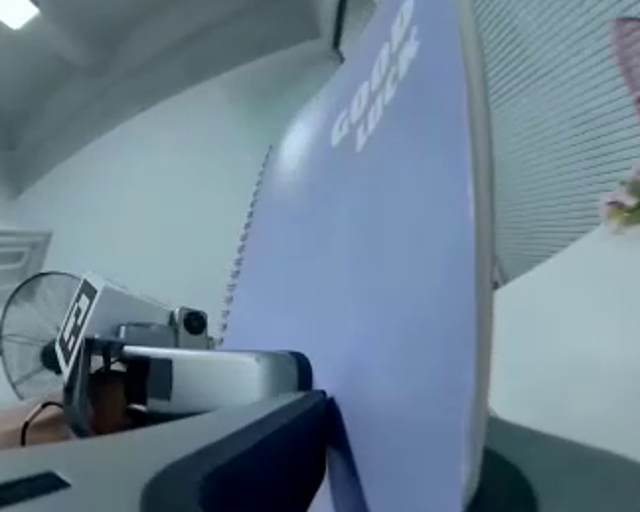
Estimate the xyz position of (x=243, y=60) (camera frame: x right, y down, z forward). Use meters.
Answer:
(-0.611, -1.500, 2.038)

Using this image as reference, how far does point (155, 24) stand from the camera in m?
1.975

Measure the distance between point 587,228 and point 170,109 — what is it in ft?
8.260

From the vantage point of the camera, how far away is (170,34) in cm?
198.5

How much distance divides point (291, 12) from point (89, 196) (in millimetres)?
2153

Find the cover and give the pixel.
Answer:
(388, 263)

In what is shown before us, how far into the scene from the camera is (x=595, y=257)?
40.6 centimetres

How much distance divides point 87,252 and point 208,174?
46.46 inches

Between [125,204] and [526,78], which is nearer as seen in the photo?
[526,78]

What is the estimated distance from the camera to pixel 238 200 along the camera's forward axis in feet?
6.583

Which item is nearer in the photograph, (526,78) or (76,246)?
(526,78)

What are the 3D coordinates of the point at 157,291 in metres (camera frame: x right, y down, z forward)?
(-1.208, 0.265, 2.088)

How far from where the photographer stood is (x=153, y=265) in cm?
207.7

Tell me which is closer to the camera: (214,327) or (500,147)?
(500,147)

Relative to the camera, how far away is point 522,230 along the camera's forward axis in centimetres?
90.5

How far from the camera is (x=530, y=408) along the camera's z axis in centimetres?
23.6

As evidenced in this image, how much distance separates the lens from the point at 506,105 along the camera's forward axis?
0.736 m

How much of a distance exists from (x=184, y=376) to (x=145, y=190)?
2.346 m
